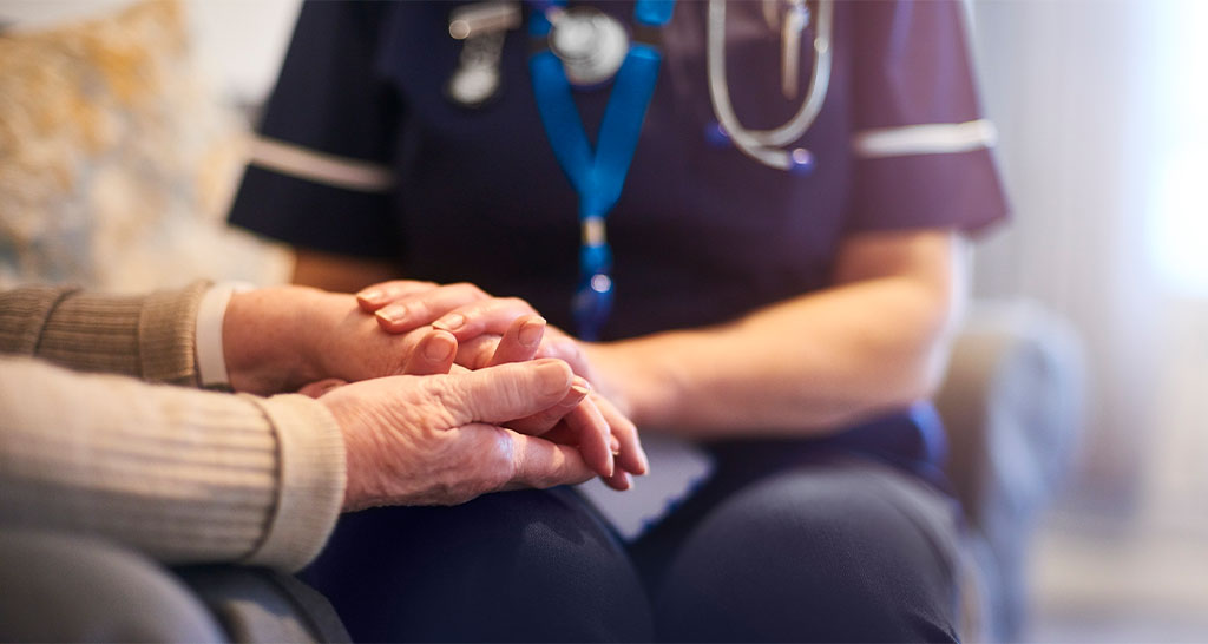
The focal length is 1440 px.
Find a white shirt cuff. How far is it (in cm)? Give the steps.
Position in the image: (214, 333)
Edges: (208, 387), (222, 283)
Apparent size = sqrt((222 - 208)**2 + (387 - 283)**2) = 105 px
Real size ~ 6.0 cm
Distance = focal length * real size / apparent size = 1440 * 6.0 / 105 = 82.3 cm
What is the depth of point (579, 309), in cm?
101.3
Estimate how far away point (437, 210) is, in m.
1.025
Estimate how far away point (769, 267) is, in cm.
103.5
